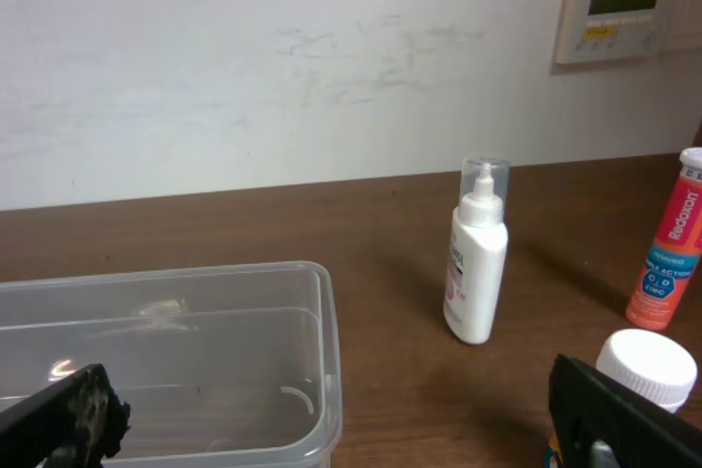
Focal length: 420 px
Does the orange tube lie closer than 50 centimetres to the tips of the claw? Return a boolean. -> True
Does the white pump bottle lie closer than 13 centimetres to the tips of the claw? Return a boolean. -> False
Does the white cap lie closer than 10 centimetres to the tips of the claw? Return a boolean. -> False
